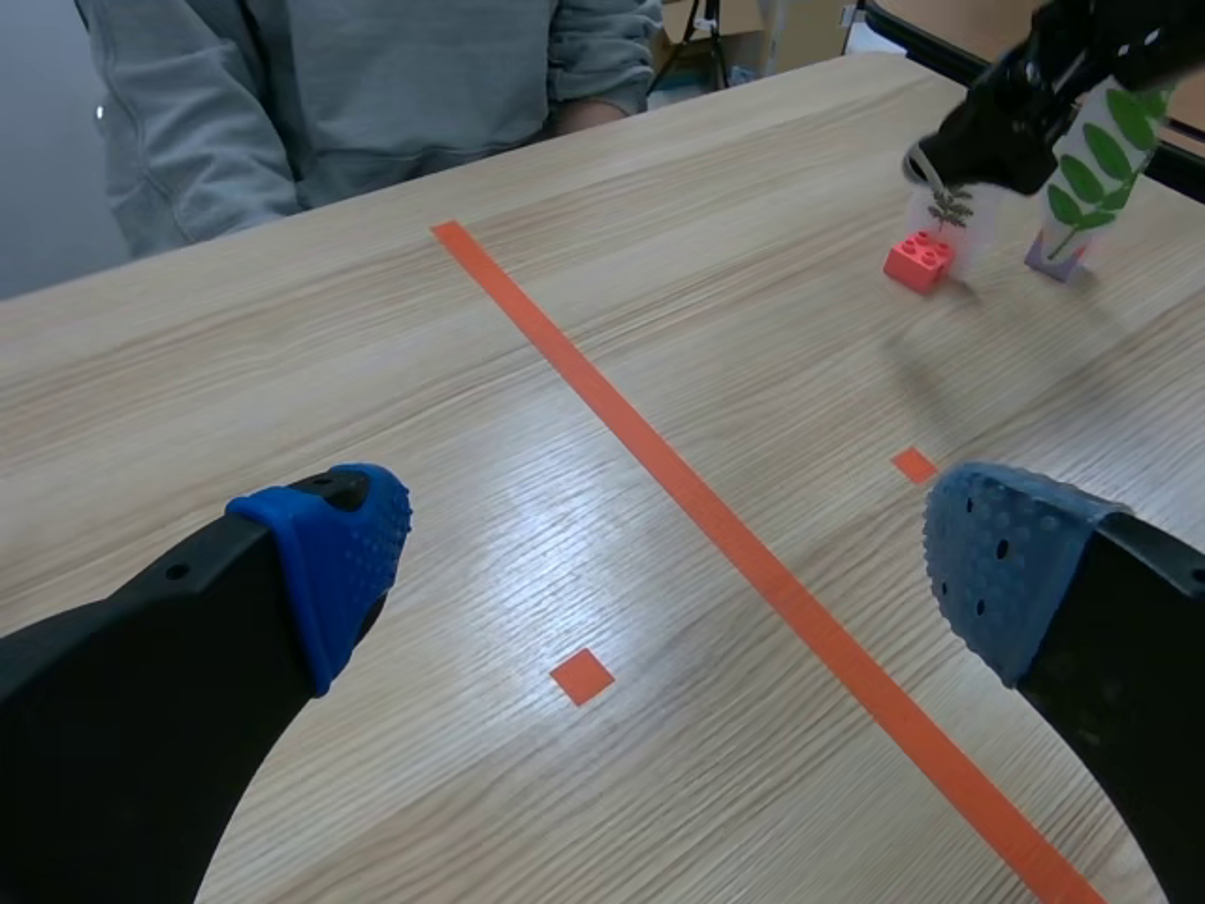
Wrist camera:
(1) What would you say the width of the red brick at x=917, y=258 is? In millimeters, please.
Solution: approximately 39 mm
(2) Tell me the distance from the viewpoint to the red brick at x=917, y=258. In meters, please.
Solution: approximately 0.487 m
